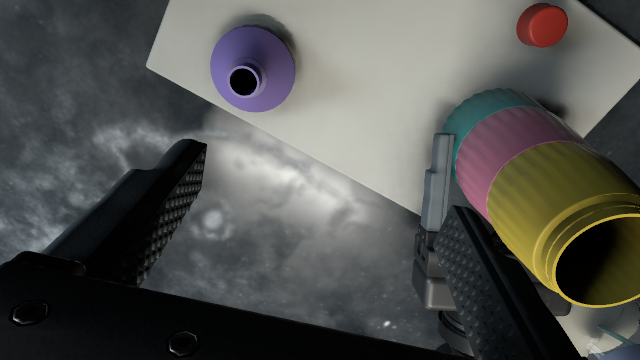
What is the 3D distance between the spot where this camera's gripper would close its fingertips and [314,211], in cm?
21.8

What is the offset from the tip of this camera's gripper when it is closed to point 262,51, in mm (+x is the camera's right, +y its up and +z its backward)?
(-42, 94, -119)

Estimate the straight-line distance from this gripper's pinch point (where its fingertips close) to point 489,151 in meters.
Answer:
0.143

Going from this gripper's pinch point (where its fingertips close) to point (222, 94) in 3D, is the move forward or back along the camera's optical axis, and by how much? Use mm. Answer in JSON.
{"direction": "forward", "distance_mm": 143}

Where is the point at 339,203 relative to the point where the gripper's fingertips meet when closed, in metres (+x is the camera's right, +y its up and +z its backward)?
(0.015, -0.015, -0.213)

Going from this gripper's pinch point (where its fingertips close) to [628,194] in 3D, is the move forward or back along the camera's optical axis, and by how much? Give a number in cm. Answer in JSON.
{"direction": "forward", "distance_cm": 2.7}

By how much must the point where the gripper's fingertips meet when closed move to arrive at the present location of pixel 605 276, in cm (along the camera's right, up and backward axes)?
(14.7, -4.4, -5.6)

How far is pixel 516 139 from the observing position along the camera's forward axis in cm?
23.8

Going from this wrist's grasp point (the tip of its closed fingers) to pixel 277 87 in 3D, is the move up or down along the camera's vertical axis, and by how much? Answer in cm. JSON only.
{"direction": "up", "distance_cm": 7.2}

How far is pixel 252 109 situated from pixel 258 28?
0.058 meters

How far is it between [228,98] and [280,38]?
5.8 centimetres

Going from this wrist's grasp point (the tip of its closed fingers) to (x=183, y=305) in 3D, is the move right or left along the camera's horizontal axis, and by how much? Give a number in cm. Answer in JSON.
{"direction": "left", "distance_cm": 2.3}

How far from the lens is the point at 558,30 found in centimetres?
27.0

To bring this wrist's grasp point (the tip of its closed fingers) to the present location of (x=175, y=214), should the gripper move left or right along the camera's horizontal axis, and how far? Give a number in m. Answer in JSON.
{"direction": "left", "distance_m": 0.046}

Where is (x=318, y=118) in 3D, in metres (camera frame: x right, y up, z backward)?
(-0.001, 0.049, -0.321)

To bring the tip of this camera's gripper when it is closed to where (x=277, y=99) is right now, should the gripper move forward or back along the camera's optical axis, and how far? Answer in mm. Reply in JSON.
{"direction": "forward", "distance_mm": 142}

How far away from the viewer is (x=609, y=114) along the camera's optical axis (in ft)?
1.052

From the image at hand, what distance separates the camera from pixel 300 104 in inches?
12.43

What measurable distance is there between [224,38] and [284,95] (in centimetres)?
5.7

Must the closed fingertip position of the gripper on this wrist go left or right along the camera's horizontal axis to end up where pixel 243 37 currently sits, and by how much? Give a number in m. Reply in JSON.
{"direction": "left", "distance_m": 0.055}
